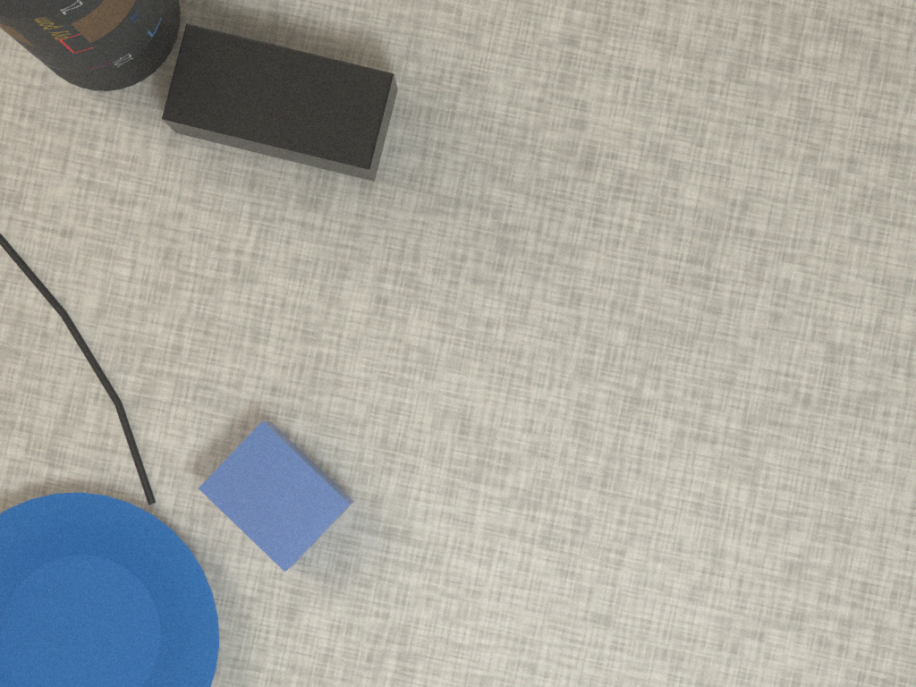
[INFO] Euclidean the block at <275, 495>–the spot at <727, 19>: 32 cm
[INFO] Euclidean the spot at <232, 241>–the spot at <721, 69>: 26 cm
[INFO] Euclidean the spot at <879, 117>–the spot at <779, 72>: 5 cm
